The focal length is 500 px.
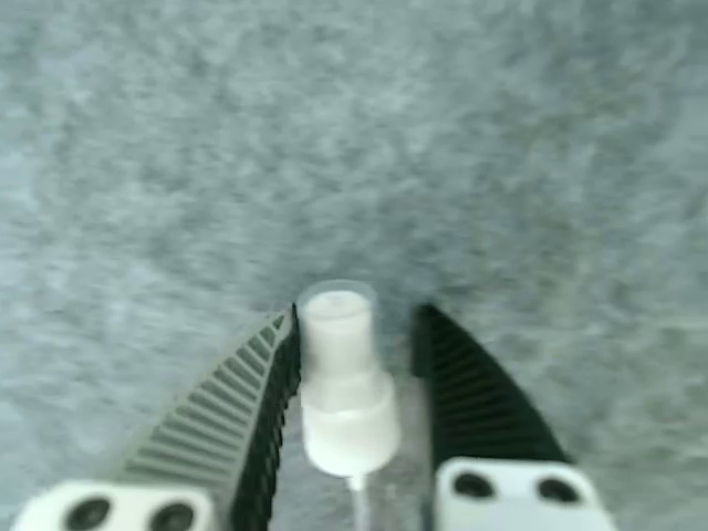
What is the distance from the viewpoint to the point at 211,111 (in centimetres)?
9.6

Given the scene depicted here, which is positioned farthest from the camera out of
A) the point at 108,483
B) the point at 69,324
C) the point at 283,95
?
the point at 69,324

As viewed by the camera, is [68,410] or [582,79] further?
[68,410]

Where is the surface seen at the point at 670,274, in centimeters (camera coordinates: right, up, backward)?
(7.3, -0.2, -11.5)

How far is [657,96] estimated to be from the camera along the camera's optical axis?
0.097 meters

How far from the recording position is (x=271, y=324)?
115 millimetres

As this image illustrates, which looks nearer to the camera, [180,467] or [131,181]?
[180,467]

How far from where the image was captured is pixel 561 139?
0.329 feet

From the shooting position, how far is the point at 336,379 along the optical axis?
4.53 inches

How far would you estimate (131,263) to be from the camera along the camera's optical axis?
0.364 feet

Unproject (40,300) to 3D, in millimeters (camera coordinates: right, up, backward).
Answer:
(-72, -8, -115)

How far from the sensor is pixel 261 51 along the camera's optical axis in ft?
0.301

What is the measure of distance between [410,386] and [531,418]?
40mm

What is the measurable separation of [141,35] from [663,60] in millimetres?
96

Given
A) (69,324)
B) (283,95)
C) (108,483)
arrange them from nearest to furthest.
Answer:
(108,483) → (283,95) → (69,324)

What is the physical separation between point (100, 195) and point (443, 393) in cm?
8.0

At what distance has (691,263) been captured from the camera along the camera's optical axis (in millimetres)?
114

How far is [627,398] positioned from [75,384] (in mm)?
142

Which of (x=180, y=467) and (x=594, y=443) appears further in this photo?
(x=594, y=443)

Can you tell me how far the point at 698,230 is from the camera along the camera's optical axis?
0.361 ft

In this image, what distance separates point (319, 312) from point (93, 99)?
61 mm

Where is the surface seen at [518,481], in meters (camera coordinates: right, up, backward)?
(0.025, -0.032, -0.076)
